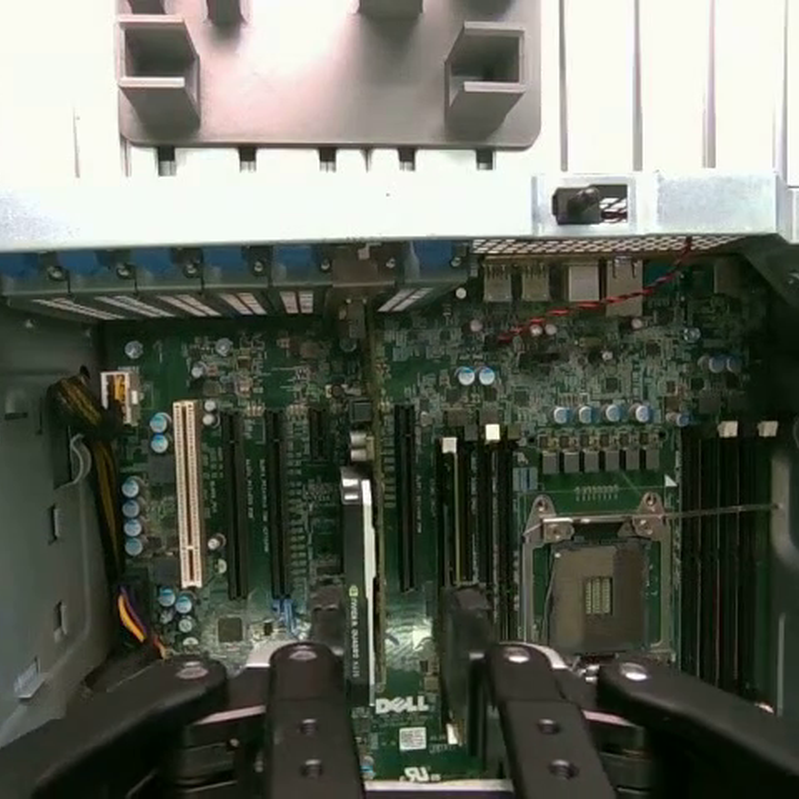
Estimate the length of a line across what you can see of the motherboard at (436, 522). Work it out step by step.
Actual size ≈ 27.5 cm
Opposite edges: (128, 563), (688, 490)
Size in pixels = √((688 - 128)² + (563 - 490)²) = 565 px
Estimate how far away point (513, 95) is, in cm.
28.9
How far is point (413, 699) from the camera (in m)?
0.321
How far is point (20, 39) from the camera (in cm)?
31.1
